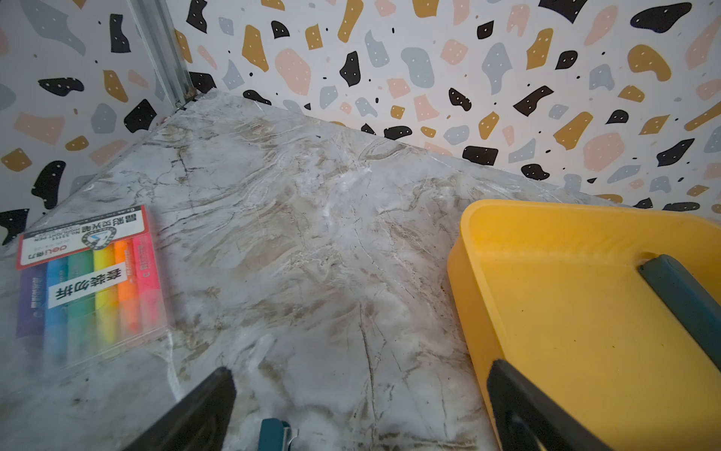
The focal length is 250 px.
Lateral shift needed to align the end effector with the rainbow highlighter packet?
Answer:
8.2 inches to the left.
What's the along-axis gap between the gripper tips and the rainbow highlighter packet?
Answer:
3.6 inches.
